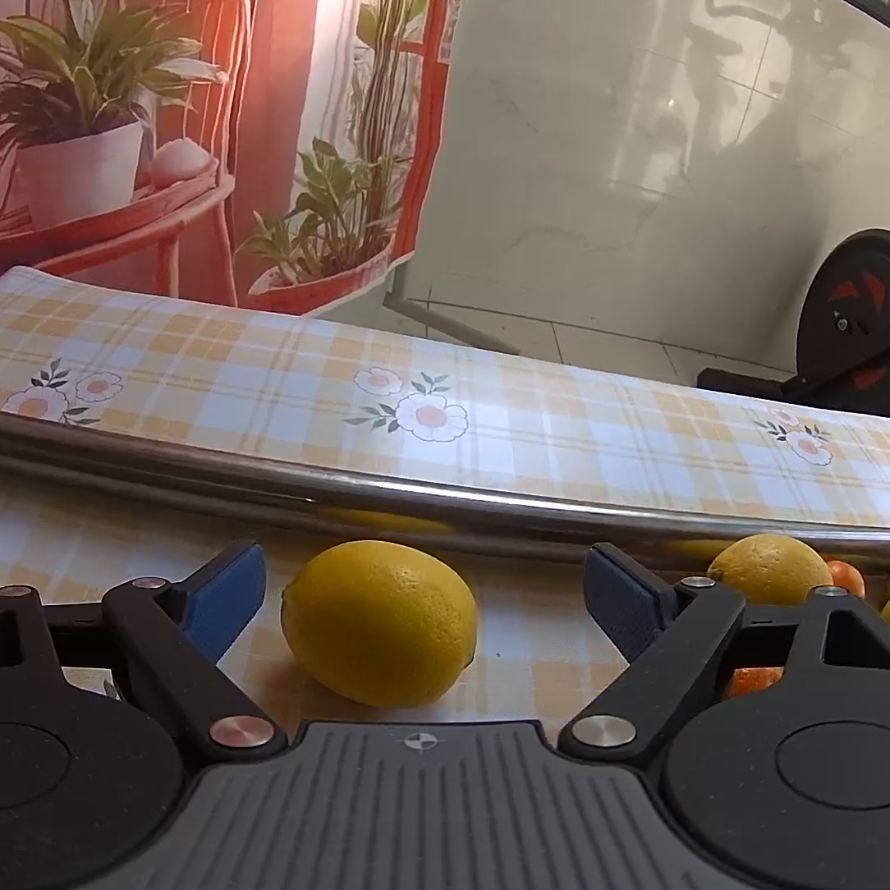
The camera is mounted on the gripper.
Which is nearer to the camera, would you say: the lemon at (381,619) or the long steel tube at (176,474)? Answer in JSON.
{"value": "lemon"}
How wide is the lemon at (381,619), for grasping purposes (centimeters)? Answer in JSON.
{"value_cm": 6.1}
